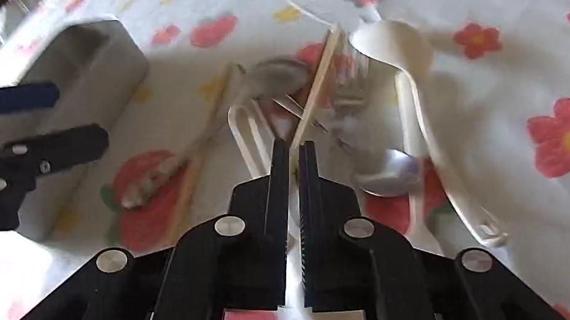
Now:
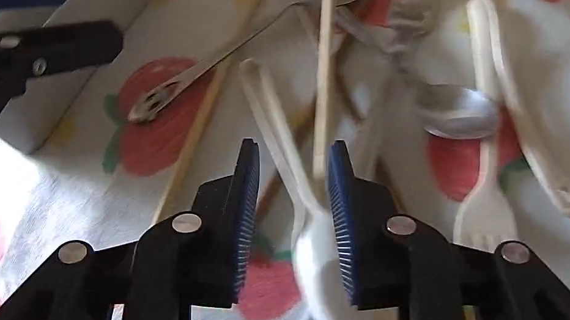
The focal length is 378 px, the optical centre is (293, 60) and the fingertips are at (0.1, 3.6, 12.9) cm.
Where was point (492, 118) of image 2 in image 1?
[418, 174]
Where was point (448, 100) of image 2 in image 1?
[381, 164]
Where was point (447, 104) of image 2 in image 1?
[380, 168]
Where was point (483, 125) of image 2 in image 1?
[411, 180]
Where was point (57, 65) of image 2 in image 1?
[58, 164]
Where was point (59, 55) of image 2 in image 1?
[58, 156]
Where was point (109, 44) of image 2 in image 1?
[98, 143]
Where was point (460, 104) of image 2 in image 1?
[391, 166]
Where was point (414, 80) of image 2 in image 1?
[352, 151]
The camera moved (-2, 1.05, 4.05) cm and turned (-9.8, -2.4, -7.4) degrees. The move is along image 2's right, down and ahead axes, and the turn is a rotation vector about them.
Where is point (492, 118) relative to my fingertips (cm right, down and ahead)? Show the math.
Same point in image 1: (418, 174)
Lens distortion: too large to triangulate
Depth ≈ 13.7 cm
Right of the camera ≈ 8.1 cm
Down from the camera ≈ 2.4 cm
From the fingertips = (right, down, depth) - fingertips = (8.1, 2.4, 13.7) - (0.1, 3.6, 12.9) = (8.0, -1.2, 0.8) cm
Between the fingers? no
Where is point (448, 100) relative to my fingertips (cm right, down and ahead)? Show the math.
Same point in image 1: (381, 164)
Lens distortion: too large to triangulate
Depth ≈ 15.3 cm
Right of the camera ≈ 6.7 cm
Down from the camera ≈ 1.7 cm
From the fingertips = (right, down, depth) - fingertips = (6.7, 1.7, 15.3) - (0.1, 3.6, 12.9) = (6.6, -1.9, 2.4) cm
Between the fingers? no
